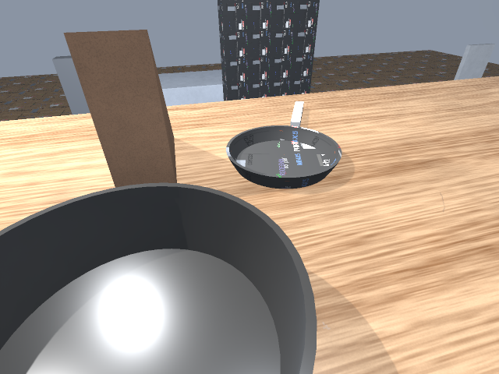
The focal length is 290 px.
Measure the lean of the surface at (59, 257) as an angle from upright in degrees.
About 10 deg.
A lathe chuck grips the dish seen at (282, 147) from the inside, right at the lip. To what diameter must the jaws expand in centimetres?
About 9.2 cm.
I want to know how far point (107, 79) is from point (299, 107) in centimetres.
About 22.5 cm.
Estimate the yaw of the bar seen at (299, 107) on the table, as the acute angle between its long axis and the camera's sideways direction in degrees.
About 78 deg.
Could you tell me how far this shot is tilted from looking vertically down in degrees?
About 56 deg.
